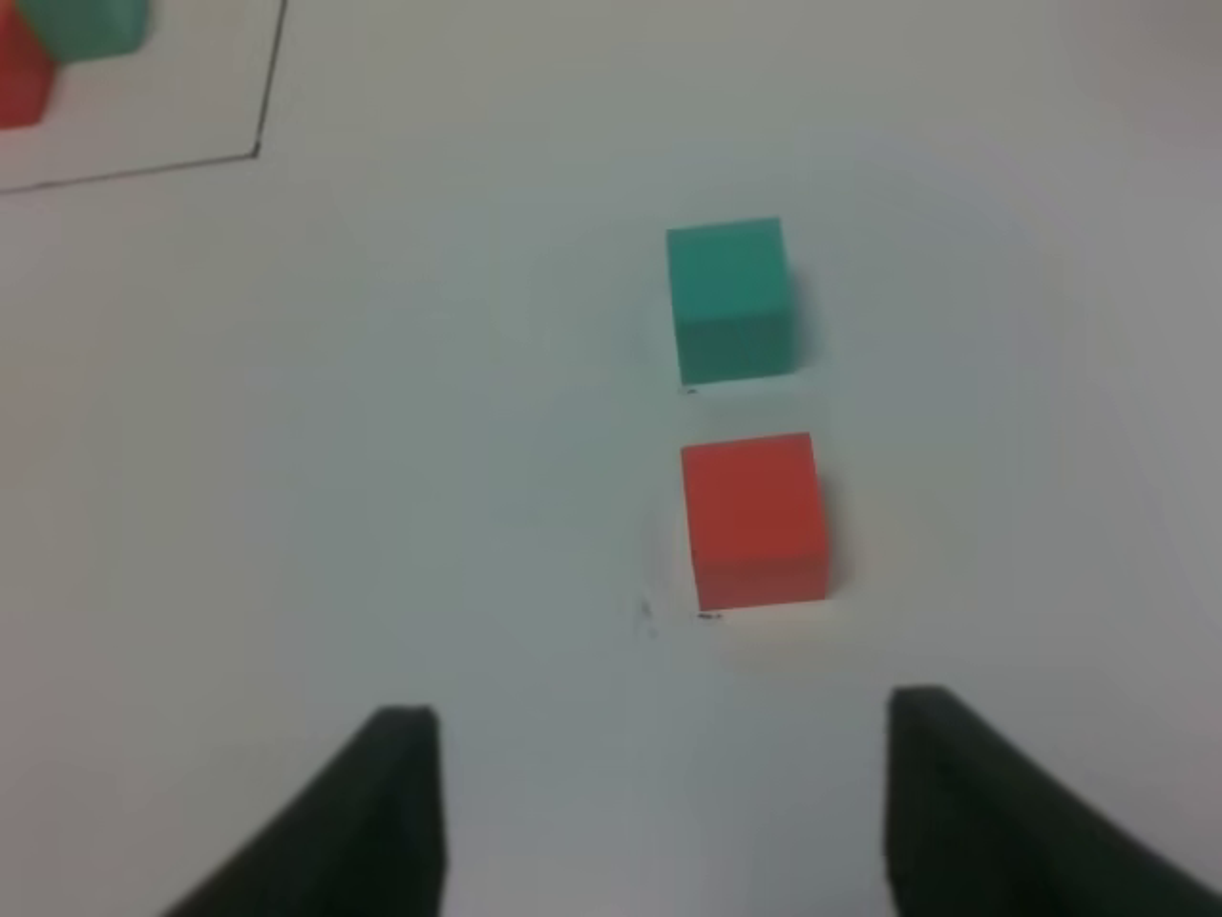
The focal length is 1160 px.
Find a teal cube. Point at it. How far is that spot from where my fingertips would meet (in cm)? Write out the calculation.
Where the fingertips would meet: pixel (639, 749), depth ≈ 12.0 cm
Teal cube: pixel (728, 298), depth ≈ 38.1 cm
Forward = object depth - fingertip depth = 38.1 - 12.0 = 26.1 cm
Right of the fingertips ≈ 3.5 cm
Down from the fingertips ≈ -8.3 cm
Total distance = √(forward² + right² + down²) = √(26.1² + 3.5² + (-8.3)²) = 27.6 cm
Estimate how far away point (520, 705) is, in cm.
35.7
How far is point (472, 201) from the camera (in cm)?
47.0
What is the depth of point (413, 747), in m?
0.105
